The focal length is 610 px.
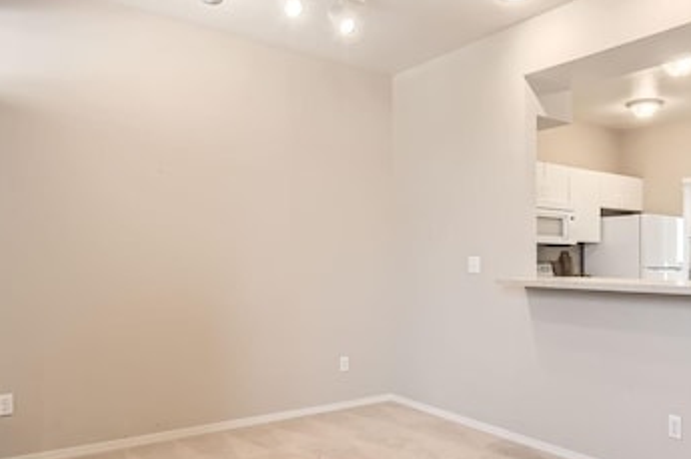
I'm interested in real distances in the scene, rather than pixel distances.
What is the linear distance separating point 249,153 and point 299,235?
2.29ft

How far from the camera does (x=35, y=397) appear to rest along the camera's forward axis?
3.88m

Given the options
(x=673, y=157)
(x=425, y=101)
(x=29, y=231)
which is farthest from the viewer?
(x=673, y=157)

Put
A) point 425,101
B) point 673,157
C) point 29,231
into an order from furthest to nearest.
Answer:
point 673,157 → point 425,101 → point 29,231

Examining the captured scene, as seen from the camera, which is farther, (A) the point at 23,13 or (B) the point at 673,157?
(B) the point at 673,157

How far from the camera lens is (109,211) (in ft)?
13.5

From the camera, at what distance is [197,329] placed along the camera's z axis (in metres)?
4.34

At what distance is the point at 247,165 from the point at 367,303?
4.72 feet

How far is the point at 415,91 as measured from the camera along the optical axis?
16.1ft

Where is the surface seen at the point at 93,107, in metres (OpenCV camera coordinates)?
(-1.49, -0.74, 4.10)

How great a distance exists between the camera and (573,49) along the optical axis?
3476mm

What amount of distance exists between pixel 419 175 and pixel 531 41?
1.43 metres

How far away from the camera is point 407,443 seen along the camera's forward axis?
3.81 meters

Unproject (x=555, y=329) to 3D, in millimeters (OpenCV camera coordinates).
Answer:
(1288, 613, 3547)

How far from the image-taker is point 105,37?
4.13m

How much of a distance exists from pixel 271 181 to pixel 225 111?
1.88 ft

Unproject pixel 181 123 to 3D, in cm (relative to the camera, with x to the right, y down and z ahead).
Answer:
(-105, -70, 436)

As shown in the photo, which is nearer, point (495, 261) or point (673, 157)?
point (495, 261)

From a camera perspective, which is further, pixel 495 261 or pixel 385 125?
pixel 385 125

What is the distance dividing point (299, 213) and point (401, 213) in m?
0.85

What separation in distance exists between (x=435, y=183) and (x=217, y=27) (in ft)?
6.09

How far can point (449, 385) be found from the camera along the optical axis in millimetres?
4443

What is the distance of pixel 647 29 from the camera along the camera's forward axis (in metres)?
3.00
